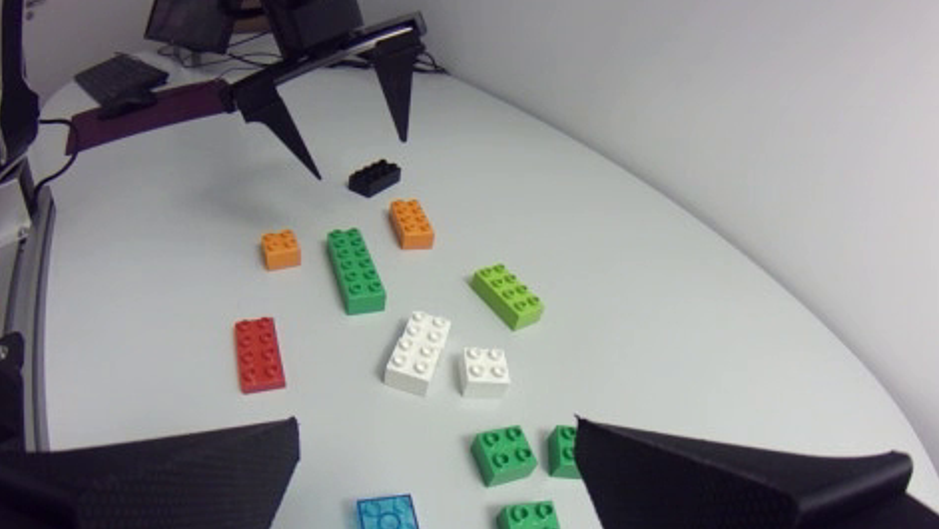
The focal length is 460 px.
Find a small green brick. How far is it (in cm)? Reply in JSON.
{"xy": [503, 450], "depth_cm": 27.5}
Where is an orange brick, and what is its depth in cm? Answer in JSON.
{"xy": [413, 228], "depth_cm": 43.3}
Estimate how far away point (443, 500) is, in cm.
26.3
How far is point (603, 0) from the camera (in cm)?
65.0
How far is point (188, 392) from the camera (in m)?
0.28
